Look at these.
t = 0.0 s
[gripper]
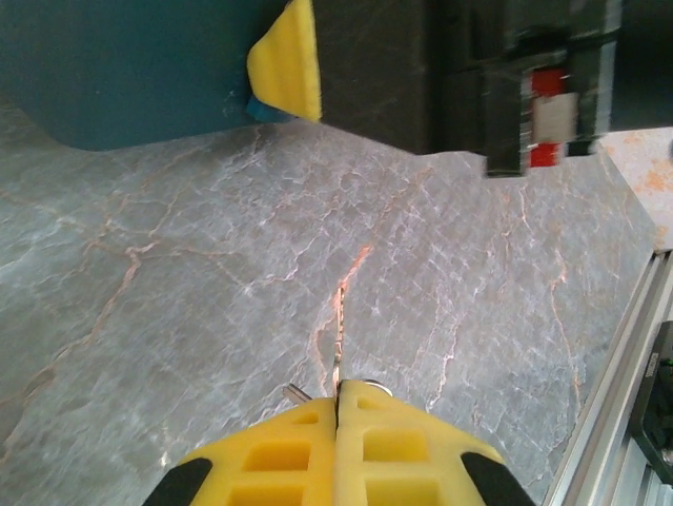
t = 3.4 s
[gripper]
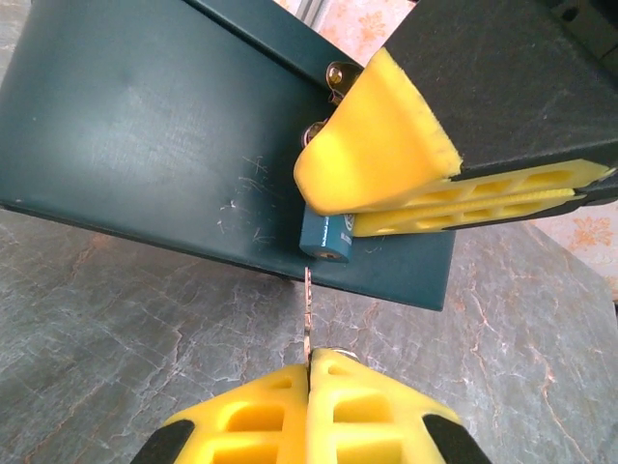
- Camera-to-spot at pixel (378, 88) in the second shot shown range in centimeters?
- ~8.5 cm
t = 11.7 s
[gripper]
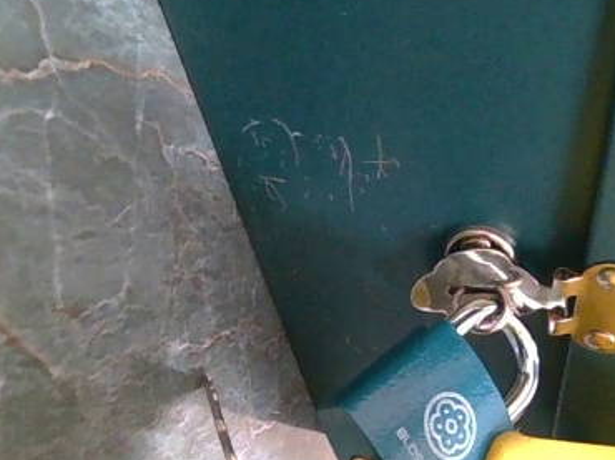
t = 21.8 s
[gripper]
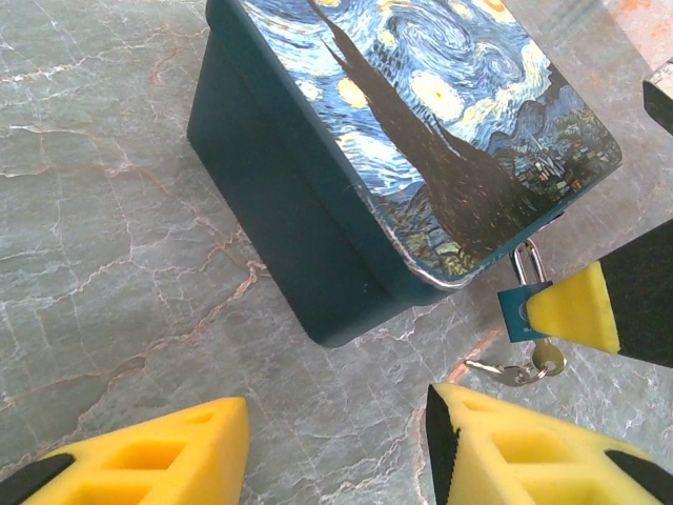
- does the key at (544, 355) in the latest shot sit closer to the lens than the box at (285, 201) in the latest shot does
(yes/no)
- no
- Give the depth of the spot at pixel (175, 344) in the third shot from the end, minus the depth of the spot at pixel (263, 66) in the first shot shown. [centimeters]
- 5.7 cm
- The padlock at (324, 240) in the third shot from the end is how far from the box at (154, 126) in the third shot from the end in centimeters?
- ~5.2 cm
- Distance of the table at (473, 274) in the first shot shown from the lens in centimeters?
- ~30.5 cm
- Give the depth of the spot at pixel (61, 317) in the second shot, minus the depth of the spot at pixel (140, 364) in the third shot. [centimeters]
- 8.2 cm
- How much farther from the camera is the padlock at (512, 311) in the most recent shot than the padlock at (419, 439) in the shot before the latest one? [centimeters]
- 10.1 cm
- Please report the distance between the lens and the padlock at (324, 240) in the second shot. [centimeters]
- ~10.2 cm
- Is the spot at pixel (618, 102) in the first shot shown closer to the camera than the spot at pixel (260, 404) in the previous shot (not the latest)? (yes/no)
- yes
